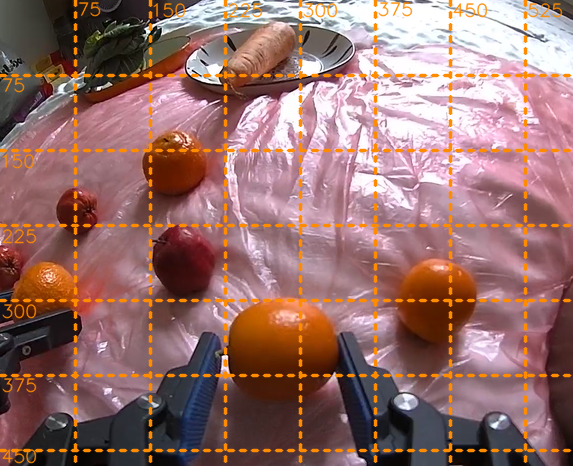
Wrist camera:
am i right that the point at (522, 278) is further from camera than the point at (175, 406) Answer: yes
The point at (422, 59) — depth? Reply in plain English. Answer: Around 29.4 cm.
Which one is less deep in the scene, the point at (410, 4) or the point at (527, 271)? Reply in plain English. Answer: It's the point at (527, 271).
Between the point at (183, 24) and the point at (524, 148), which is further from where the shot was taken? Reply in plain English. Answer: The point at (183, 24).
